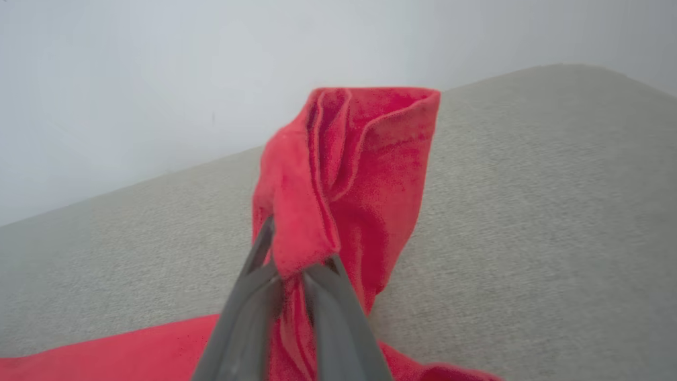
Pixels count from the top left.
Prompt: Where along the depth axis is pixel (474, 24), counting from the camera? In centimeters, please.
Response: Somewhere near 48.2 cm.

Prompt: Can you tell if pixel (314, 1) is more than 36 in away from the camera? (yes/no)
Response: No.

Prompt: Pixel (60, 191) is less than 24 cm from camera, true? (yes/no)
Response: No.

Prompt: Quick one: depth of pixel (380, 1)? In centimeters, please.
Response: About 45.3 cm.

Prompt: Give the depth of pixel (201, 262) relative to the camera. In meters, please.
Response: Roughly 0.239 m from the viewpoint.

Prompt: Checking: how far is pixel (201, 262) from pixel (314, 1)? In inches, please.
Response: Roughly 14.5 in.

